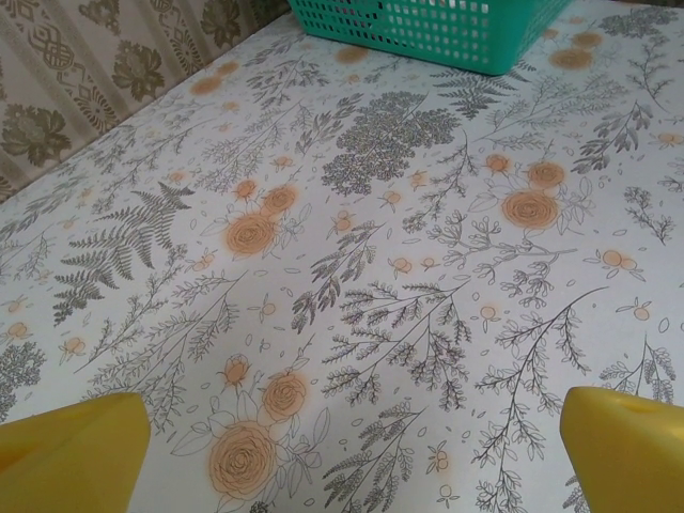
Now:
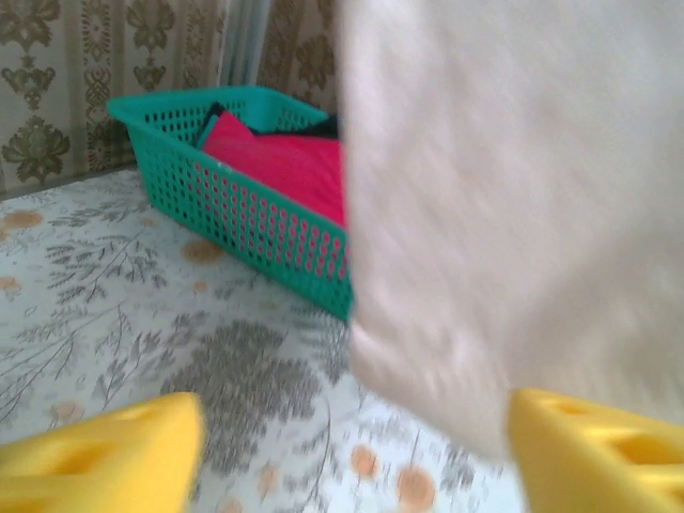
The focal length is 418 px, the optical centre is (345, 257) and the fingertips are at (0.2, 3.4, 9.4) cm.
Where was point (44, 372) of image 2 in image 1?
[265, 145]
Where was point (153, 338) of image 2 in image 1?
[325, 115]
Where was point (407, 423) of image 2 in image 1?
[541, 136]
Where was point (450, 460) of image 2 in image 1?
[583, 155]
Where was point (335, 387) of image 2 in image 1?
[471, 121]
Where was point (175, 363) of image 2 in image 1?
[343, 127]
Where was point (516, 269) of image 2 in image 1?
out of view
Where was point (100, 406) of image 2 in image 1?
[302, 156]
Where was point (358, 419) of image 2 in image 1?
[493, 138]
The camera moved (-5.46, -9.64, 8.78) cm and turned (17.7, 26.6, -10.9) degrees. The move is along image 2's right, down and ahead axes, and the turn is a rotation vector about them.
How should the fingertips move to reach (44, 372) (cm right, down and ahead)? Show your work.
In image 1: (265, 145)
Lens distortion: small
Without the rotation = (265, 145) rotated by (-17.7, -26.6, 10.9) degrees = (51, 233)
Shift in y = 233 − 372 = -139 px
Pixels from centre = 233 − 257 = -24 px
Depth = (focal length × move down − pixels from centre × move ahead) ÷ shift = (418 × (-9.64) − (-24) × 8.78) ÷ (-139) = (-4029.52 − (-210.72)) ÷ (-139) = -3818.8 ÷ (-139) = 27.5 cm
Right of the camera ≈ -20.1 cm
Down from the camera ≈ 7.7 cm
Offset = (right, down, depth) − fingertips = (-20.1, 7.7, 27.5) − (0.2, 3.4, 9.4) = (-20.3, 4.3, 18.1) cm
Would closing now pinch that exact spot? no
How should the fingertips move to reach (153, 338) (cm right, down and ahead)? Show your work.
In image 1: (325, 115)
Lens distortion: small
Without the rotation = (325, 115) rotated by (-17.7, -26.6, 10.9) degrees = (136, 221)
Shift in y = 221 − 338 = -117 px
Pixels from centre = 221 − 257 = -36 px
Depth = (focal length × move down − pixels from centre × move ahead) ÷ shift = (418 × (-9.64) − (-36) × 8.78) ÷ (-117) = (-4029.52 − (-316.08)) ÷ (-117) = -3713.44 ÷ (-117) = 31.7 cm
Right of the camera ≈ -14.7 cm
Down from the camera ≈ 6.2 cm
Offset = (right, down, depth) − fingertips = (-14.7, 6.2, 31.7) − (0.2, 3.4, 9.4) = (-14.9, 2.8, 22.3) cm
Would closing now pinch that exact spot? no
